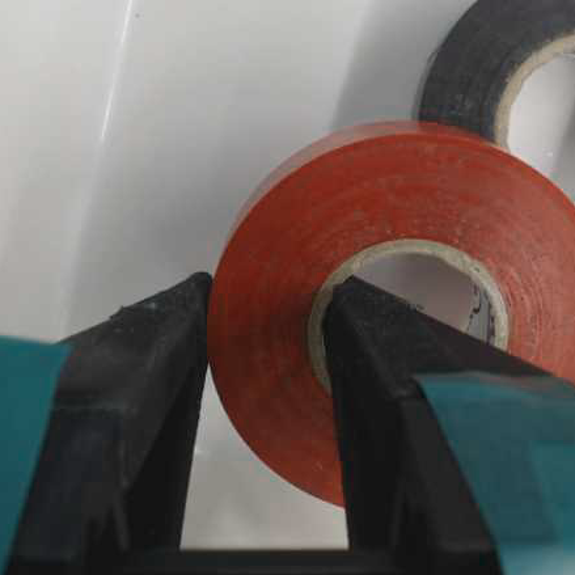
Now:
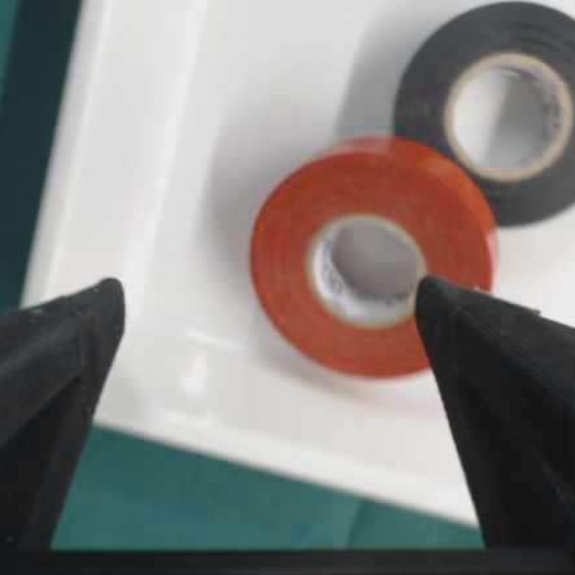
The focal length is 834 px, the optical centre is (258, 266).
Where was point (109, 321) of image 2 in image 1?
on the gripper
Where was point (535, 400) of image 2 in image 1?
on the gripper
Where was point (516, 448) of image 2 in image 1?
on the gripper
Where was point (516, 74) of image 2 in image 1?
out of view
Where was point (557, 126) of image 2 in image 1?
out of view
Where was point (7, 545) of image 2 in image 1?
on the gripper
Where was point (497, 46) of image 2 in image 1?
out of view
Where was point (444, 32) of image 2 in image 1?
out of view
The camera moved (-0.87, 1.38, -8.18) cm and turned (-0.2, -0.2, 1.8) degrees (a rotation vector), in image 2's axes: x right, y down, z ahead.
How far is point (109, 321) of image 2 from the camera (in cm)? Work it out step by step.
Same point in image 1: it moves with the camera, so can't triangulate
Depth: about 15.7 cm
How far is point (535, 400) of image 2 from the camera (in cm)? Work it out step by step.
Same point in image 1: it moves with the camera, so can't triangulate
Depth: about 10.9 cm
